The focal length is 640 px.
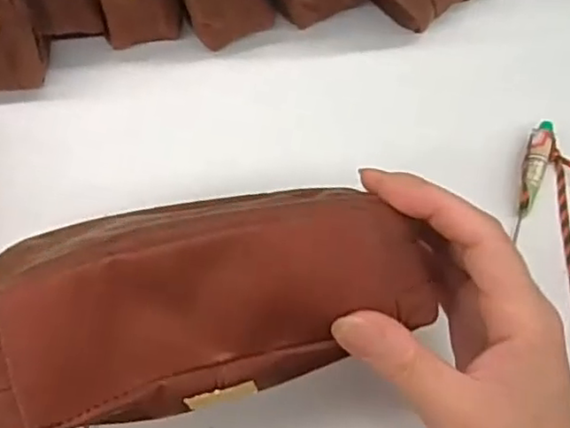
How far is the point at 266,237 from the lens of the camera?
0.807ft

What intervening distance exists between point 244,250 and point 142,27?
25.0 centimetres

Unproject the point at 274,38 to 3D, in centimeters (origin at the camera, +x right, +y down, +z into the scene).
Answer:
(-0.8, -13.4, 47.7)

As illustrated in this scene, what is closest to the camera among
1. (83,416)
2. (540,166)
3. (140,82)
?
(83,416)

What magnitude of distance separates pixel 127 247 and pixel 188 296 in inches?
1.17

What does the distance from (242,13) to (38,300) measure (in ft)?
0.867

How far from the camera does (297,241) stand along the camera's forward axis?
247mm

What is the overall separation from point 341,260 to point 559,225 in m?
0.195

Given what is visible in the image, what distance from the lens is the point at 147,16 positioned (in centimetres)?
42.5

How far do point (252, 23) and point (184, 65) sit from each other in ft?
0.205

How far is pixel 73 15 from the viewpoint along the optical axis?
16.47 inches

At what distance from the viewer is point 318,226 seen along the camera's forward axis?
0.816ft

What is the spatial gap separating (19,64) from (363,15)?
0.822ft

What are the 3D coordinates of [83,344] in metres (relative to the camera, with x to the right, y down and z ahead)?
(-0.073, 0.046, 0.239)

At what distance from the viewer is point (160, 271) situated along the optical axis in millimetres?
242

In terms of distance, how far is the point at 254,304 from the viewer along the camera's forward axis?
0.817 ft

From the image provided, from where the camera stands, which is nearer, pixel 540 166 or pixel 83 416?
pixel 83 416

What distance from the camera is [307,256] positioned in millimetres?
247

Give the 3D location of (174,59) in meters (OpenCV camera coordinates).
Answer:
(-0.083, -0.116, 0.467)

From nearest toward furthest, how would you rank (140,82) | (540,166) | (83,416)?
(83,416) → (540,166) → (140,82)

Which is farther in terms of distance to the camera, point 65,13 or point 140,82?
point 140,82

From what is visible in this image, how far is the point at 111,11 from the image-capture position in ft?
1.364

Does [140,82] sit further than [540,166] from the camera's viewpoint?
Yes
